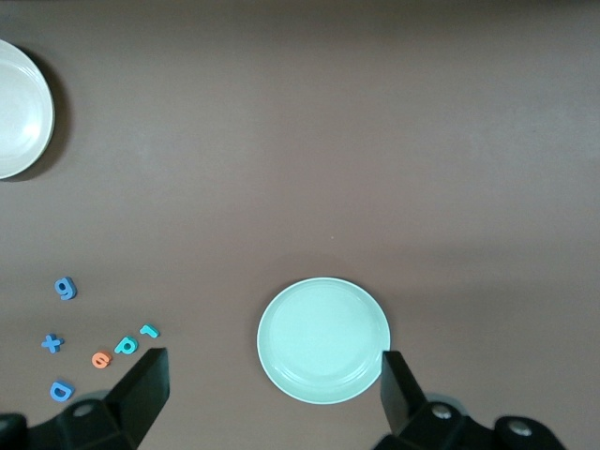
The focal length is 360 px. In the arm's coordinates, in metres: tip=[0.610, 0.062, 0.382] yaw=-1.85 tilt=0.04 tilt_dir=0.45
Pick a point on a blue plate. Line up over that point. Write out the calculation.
Blue plate: pixel (323, 330)
Where the gripper would land: (300, 244)
Offset right in the picture ≈ 0.034 m
Offset up in the picture ≈ -0.134 m
Picture right, in the arm's axes = (cos(yaw), sin(yaw)) = (cos(-1.85), sin(-1.85)) = (-0.276, -0.961)
Picture up, in the arm's axes = (-sin(yaw), cos(yaw)) = (0.961, -0.276)
Move = offset right * picture right + offset up * picture up = 0.034 * (-0.276, -0.961) + (-0.134) * (0.961, -0.276) = (-0.138, 0.004) m
Goal = tip + move = (0.610, 0.062) + (-0.138, 0.004) = (0.472, 0.066) m
Distance to move = sqrt((-0.138)^2 + 0.004^2) = 0.138 m
Lined up before the move (within 0.02 m)? 0.138 >= 0.02, so no
